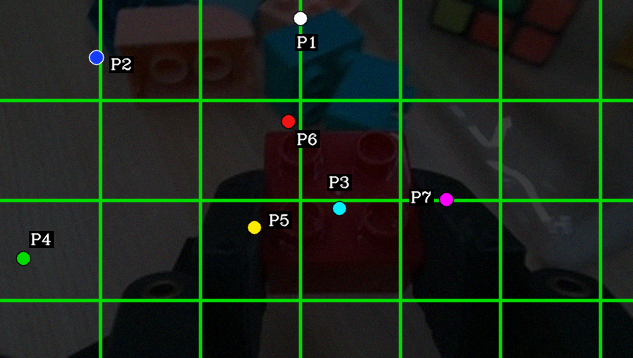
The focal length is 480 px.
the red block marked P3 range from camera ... 9.4cm.
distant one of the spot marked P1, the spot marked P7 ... The spot marked P1.
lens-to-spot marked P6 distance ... 18.0cm.
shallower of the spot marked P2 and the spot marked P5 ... The spot marked P5.
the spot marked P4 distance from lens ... 14.6cm.
